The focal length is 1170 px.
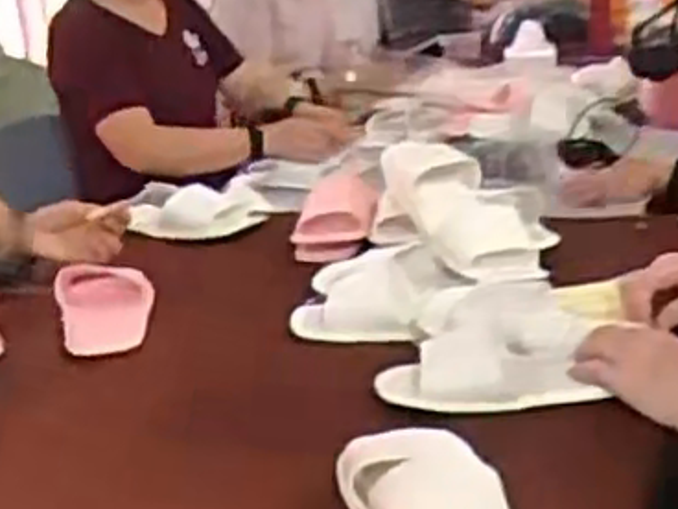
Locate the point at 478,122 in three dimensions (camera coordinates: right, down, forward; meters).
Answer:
(0.281, -0.266, 2.347)

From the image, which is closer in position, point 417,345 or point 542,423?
point 542,423

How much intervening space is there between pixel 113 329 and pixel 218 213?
374 millimetres

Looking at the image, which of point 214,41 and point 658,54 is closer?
point 658,54

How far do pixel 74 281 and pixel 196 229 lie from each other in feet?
0.87

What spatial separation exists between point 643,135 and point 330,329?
1.12 metres

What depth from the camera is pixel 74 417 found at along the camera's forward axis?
104.6cm

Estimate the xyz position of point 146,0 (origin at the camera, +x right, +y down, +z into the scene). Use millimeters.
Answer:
(-367, -485, 2251)

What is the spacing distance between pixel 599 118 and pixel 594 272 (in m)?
1.02

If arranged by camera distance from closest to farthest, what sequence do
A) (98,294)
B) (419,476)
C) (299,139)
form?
1. (419,476)
2. (98,294)
3. (299,139)

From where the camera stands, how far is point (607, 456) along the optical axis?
93.4 cm

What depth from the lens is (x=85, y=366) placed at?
3.936 feet

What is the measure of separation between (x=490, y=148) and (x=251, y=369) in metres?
1.12

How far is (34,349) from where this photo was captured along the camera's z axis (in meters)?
1.23

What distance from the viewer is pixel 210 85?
2.51m

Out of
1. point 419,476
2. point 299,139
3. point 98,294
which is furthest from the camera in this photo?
point 299,139

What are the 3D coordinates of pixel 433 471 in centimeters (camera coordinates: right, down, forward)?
(6.5, 14.7, 79.7)

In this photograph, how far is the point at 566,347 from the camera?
1.11 meters

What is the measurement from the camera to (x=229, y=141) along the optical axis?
2.09 metres

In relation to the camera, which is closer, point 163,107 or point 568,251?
point 568,251

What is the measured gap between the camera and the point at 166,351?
120.3 centimetres

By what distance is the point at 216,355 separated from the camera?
1.18 meters

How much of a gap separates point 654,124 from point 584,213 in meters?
0.75
